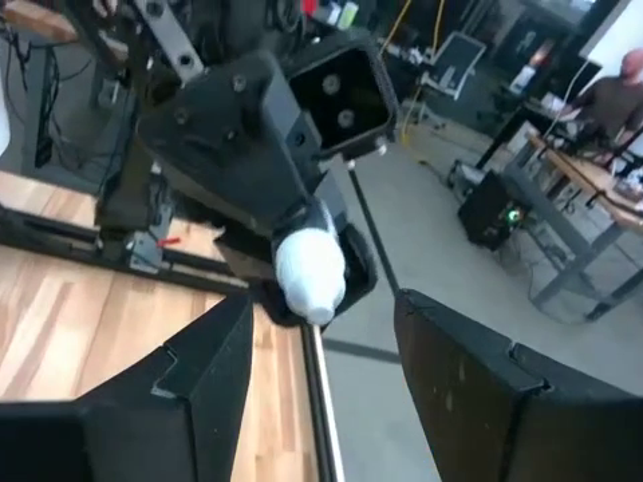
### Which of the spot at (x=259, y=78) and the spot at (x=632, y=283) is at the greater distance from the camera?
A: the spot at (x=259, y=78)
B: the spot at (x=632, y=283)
B

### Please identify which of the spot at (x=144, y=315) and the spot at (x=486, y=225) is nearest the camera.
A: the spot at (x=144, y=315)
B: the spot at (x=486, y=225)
A

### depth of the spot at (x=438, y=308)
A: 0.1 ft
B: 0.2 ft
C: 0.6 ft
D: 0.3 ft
D

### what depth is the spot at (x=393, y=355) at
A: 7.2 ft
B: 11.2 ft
A

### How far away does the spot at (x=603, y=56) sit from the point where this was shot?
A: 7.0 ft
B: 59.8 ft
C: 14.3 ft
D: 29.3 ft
C

